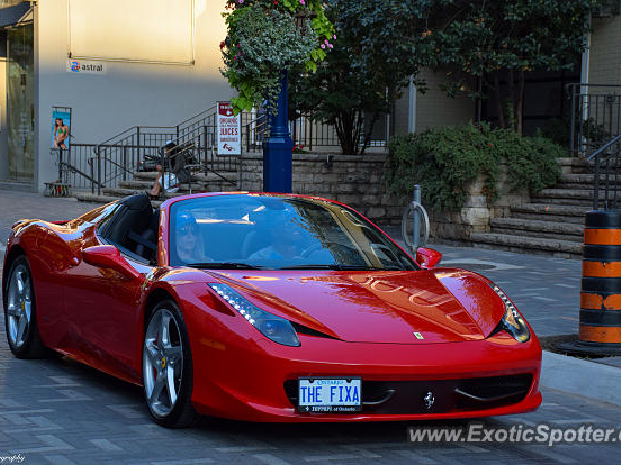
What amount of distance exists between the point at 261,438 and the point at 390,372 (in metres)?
0.81

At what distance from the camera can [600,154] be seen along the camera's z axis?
15346mm

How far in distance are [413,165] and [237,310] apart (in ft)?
40.1

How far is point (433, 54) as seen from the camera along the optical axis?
17592 millimetres

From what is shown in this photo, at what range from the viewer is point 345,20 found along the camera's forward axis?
18386 mm

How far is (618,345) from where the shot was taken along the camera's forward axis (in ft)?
24.1

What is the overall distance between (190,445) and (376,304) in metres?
1.15

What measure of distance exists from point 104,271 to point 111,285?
0.54 feet

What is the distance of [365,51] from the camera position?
59.8 feet

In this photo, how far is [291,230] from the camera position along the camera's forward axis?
6.06m

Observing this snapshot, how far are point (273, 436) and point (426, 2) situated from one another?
1329 cm

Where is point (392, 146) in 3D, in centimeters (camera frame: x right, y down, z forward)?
(138, -146, 1741)

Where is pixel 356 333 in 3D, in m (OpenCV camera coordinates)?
(0.22, 0.48, 4.87)

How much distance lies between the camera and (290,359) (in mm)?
4692

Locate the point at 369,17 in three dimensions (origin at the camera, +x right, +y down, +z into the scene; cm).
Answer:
(101, -369, 1762)

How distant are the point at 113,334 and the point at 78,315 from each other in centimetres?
57

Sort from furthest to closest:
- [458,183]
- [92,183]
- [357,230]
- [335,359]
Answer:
[92,183] → [458,183] → [357,230] → [335,359]

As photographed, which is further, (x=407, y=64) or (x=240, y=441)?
(x=407, y=64)

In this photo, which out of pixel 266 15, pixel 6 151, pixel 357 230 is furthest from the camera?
pixel 6 151

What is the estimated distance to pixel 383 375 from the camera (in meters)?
4.74

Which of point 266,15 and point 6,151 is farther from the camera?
point 6,151

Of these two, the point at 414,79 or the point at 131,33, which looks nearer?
the point at 414,79

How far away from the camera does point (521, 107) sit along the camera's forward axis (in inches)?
749
